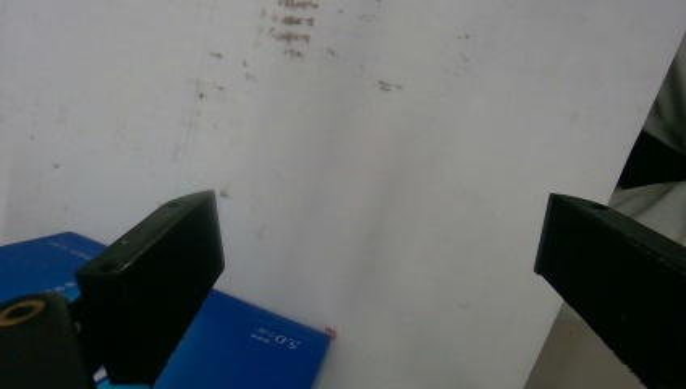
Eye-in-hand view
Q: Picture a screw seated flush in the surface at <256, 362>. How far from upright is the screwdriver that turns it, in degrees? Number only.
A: 83
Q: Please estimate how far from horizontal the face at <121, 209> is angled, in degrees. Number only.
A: 0
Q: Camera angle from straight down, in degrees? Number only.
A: 12
